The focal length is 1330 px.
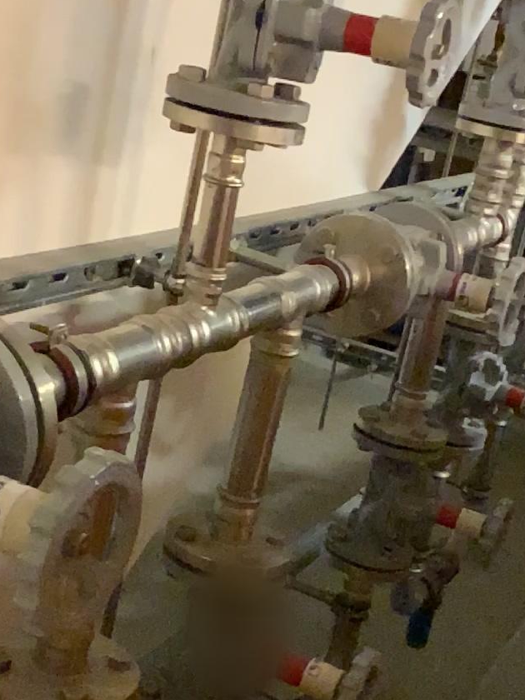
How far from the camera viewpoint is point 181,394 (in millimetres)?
1881

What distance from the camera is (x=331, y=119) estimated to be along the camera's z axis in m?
2.16

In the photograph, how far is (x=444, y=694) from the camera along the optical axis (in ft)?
10.0

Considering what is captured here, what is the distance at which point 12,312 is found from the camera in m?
1.20

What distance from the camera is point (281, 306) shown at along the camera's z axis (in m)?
1.52

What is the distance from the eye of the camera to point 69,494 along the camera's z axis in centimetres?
84

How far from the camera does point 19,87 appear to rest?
1.30m

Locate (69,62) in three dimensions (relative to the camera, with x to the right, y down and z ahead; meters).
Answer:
(-0.19, -0.29, 1.37)

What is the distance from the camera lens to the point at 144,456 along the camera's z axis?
169 centimetres

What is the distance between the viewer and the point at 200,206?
157cm
